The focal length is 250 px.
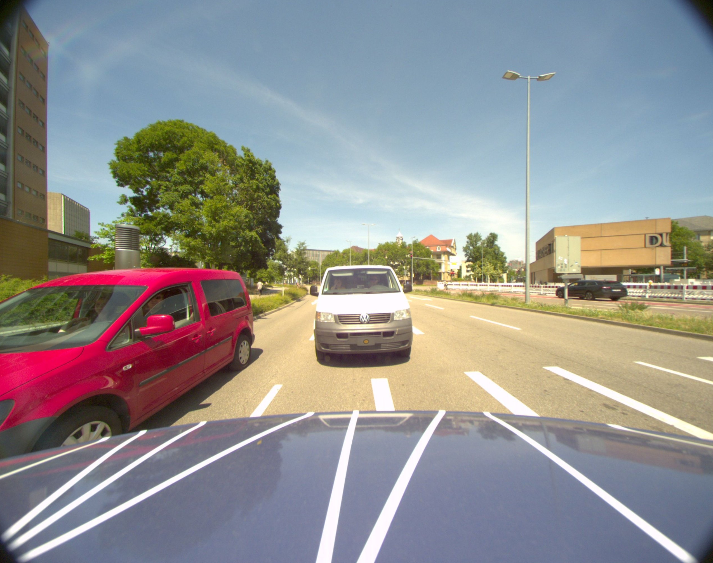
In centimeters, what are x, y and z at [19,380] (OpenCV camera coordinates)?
(-248, 73, 186)

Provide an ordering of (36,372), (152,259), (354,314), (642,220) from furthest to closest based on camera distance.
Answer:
(152,259) > (642,220) > (354,314) > (36,372)

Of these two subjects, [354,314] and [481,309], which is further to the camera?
[481,309]

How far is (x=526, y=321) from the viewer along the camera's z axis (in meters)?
9.63

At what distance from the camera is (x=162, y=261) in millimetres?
33120

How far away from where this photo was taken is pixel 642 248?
2624cm

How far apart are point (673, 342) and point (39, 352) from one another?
454 inches

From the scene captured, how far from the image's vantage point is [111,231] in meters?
15.4

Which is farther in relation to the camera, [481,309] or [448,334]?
[481,309]

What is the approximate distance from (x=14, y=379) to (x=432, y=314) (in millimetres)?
12155

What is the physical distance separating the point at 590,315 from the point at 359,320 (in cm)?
914

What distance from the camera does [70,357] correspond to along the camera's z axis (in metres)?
2.14

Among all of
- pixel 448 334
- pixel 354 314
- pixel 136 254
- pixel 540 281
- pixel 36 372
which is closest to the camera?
pixel 36 372

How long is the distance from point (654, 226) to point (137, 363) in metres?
40.3

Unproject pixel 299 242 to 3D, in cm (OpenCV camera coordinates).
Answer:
(-725, -497, 3250)

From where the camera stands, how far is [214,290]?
4.04 m

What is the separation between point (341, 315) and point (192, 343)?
7.38 feet

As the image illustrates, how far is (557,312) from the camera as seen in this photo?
1069 centimetres

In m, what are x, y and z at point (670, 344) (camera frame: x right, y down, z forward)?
(7.46, 1.49, 6.05)

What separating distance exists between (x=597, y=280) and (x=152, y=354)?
127 feet

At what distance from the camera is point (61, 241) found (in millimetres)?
18818

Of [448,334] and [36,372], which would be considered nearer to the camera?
[36,372]

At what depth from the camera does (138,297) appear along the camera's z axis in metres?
2.77
